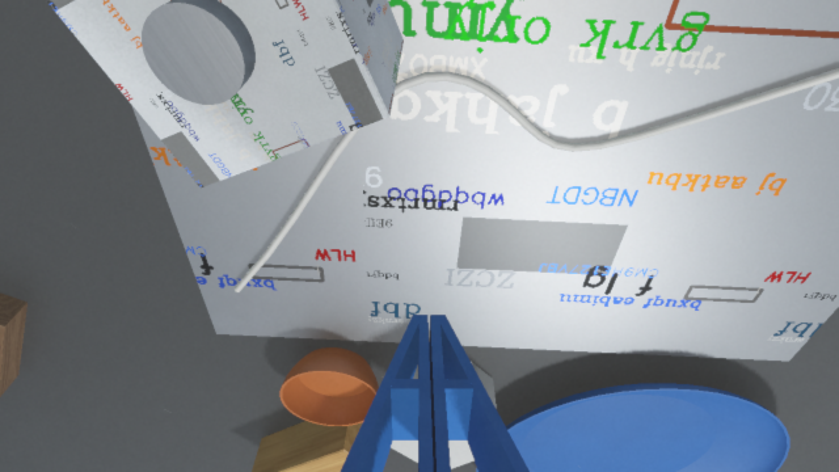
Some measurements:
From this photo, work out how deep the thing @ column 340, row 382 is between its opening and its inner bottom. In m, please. 0.019
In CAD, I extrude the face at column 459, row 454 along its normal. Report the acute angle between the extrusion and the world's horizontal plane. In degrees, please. 90
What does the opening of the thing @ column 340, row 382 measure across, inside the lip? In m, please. 0.063
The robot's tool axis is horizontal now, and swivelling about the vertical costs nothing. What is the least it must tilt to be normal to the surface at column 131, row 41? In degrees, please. 90
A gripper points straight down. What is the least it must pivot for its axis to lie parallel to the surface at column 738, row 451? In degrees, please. 69
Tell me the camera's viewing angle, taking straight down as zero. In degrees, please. 39
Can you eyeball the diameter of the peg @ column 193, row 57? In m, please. 0.023
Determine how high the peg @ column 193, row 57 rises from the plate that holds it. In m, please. 0.009
